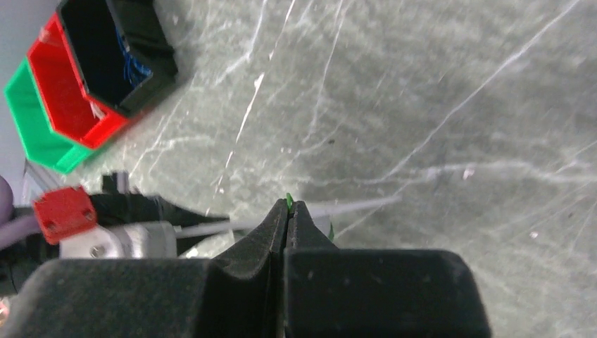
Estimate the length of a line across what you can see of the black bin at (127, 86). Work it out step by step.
True span ≈ 13.3 cm
Edges: (76, 67), (162, 32)
Apparent span = √((162 − 76)² + (67 − 32)²) = 93 px
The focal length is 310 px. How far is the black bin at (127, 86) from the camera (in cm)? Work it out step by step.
Depth = focal length × true span ÷ apparent span = 310 × 13.3 ÷ 93 = 44.3 cm
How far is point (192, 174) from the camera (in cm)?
46.9
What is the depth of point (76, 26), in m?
0.452
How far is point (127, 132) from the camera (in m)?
0.532
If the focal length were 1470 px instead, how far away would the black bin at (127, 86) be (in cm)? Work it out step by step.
Depth = focal length × true span ÷ apparent span = 1470 × 13.3 ÷ 93 = 210.2 cm
